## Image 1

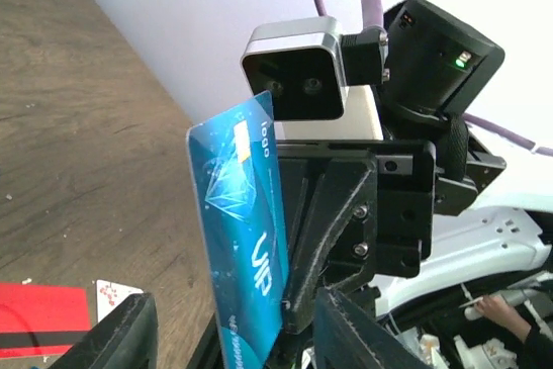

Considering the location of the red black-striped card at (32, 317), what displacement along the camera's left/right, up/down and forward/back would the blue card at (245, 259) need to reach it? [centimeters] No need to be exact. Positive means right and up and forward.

[-15, -8, 18]

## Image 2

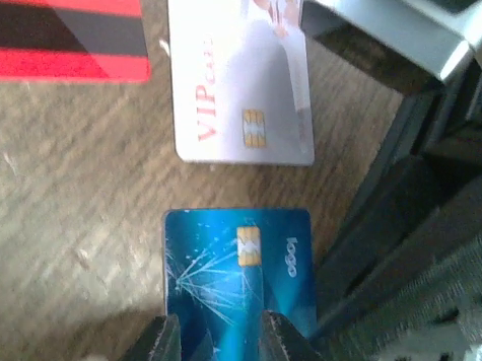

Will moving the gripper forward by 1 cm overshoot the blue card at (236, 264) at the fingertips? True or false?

False

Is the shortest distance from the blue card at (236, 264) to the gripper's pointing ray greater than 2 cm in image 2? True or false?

False

